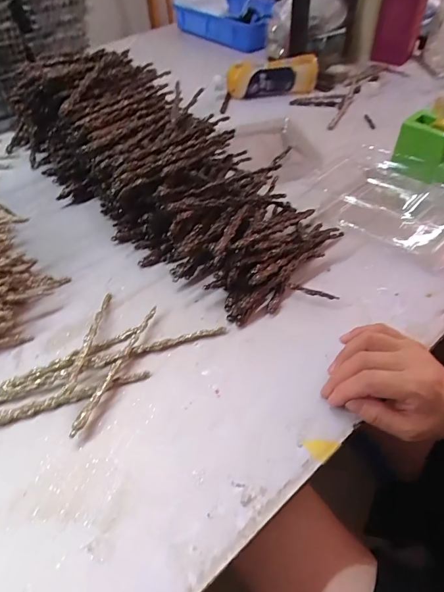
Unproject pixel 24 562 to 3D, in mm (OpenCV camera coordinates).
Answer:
(-148, 200, 280)

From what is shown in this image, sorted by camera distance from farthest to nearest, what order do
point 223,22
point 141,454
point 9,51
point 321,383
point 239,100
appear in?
point 223,22 > point 239,100 > point 9,51 > point 321,383 > point 141,454

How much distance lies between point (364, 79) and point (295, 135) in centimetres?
32.1

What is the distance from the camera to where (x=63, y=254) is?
0.525 m

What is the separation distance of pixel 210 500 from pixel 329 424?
12.4 cm

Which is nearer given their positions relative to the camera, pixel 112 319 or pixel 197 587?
pixel 197 587

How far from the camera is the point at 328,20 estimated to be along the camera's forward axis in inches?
35.44

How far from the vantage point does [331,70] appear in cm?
90.7

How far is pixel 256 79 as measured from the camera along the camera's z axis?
0.796 meters

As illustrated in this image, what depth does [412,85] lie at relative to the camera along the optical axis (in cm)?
85.0

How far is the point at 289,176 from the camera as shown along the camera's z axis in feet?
2.034

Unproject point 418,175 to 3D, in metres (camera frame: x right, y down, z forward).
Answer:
(0.292, -0.179, 0.580)

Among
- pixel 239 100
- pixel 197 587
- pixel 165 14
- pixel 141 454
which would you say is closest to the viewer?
pixel 197 587

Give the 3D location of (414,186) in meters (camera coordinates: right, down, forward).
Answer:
(0.285, -0.162, 0.577)

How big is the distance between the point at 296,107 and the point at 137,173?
1.645 feet

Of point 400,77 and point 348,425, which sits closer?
point 348,425

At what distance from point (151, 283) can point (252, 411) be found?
0.203 meters

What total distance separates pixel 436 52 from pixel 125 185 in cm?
92.7

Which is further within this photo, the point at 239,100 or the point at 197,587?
the point at 239,100

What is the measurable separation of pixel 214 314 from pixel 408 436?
8.79 inches

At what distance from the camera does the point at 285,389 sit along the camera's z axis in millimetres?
372

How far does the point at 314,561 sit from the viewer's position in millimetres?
390

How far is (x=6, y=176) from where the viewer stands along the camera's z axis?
647mm
